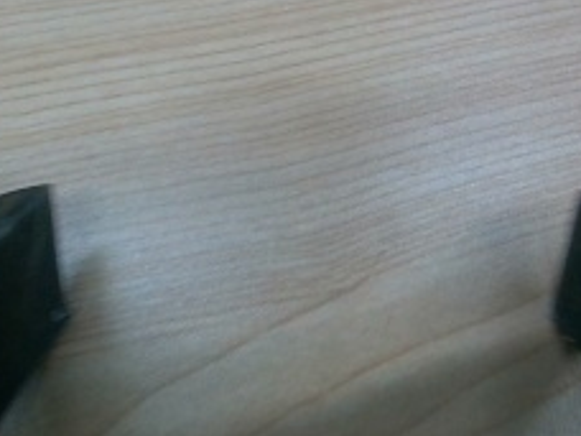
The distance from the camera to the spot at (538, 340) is 10 cm.
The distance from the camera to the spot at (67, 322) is 10 cm.
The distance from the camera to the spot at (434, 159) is 11 cm.
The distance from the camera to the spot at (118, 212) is 10 cm.
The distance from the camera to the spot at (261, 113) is 11 cm.
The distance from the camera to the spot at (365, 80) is 12 cm.
